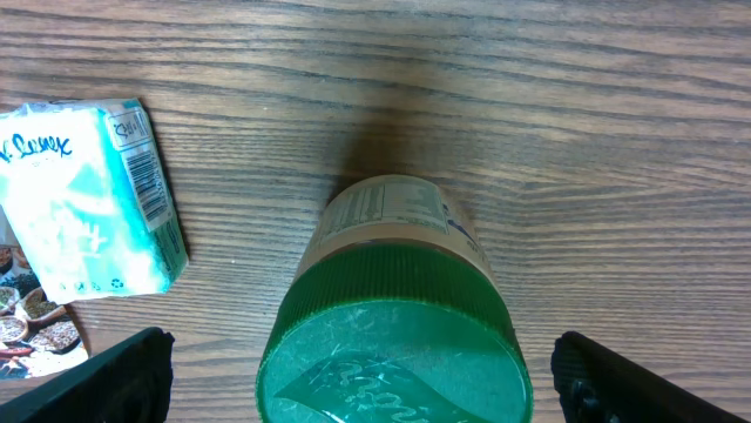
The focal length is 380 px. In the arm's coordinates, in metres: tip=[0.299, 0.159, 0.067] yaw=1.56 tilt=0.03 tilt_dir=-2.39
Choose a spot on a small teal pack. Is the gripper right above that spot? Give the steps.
Small teal pack: at (85, 192)
Going straight down, the gripper lands at: (371, 349)
Gap right in the picture ≈ -0.104 m
Gap up in the picture ≈ 0.021 m
Picture right, in the arm's axes = (cos(yaw), sin(yaw)) = (cos(1.56), sin(1.56)) = (0.011, 1.000)
Picture up, in the arm's axes = (-sin(yaw), cos(yaw)) = (-1.000, 0.011)
Move = gap right * picture right + gap up * picture up = -0.104 * (0.011, 1.000) + 0.021 * (-1.000, 0.011) = (-0.022, -0.104) m
New position = tip + move = (0.299, 0.159) + (-0.022, -0.104) = (0.277, 0.055) m
Distance to move = sqrt((-0.022)^2 + (-0.104)^2) = 0.106 m
Lined up (within 0.02 m)? 0.106 >= 0.02, so no
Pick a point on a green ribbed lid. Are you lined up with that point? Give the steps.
Green ribbed lid: at (392, 348)
Going straight down, the gripper lands at: (371, 349)
Gap right in the picture ≈ 0.005 m
Gap up in the picture ≈ 0.011 m
Picture right, in the arm's axes = (cos(yaw), sin(yaw)) = (cos(1.56), sin(1.56)) = (0.011, 1.000)
Picture up, in the arm's axes = (-sin(yaw), cos(yaw)) = (-1.000, 0.011)
Move = gap right * picture right + gap up * picture up = 0.005 * (0.011, 1.000) + 0.011 * (-1.000, 0.011) = (-0.011, 0.005) m
New position = tip + move = (0.299, 0.159) + (-0.011, 0.005) = (0.288, 0.164) m
Distance to move = sqrt((-0.011)^2 + 0.005^2) = 0.012 m
Lined up (within 0.02 m)? 0.012 < 0.02, so yes
